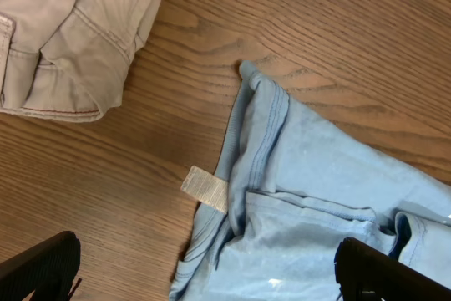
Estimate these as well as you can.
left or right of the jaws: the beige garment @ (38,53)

left

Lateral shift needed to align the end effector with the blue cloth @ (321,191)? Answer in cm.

right: 10.3 cm

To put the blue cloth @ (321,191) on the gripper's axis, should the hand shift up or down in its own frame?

down

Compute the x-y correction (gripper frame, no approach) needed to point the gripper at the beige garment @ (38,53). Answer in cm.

left: 10.6 cm; up: 5.3 cm

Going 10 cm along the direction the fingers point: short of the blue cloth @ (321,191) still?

yes

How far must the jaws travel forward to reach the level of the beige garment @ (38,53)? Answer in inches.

roughly 4.2 in

